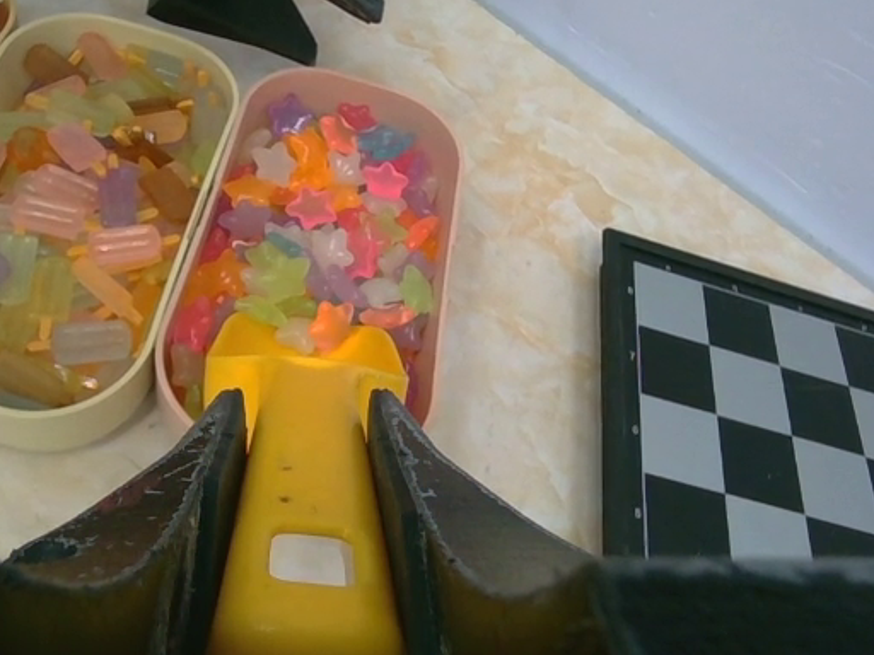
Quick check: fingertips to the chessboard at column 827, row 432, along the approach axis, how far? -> roughly 8.4 centimetres
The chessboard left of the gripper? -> no
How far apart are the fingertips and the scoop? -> roughly 7.0 centimetres
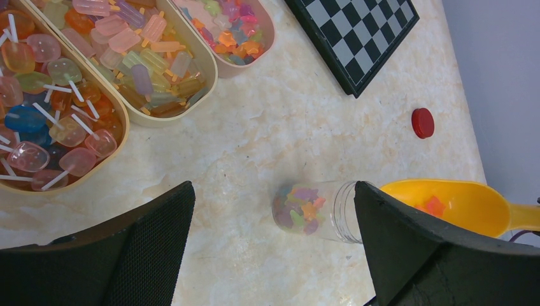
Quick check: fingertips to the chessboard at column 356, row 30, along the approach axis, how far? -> roughly 37.6 centimetres
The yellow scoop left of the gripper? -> no
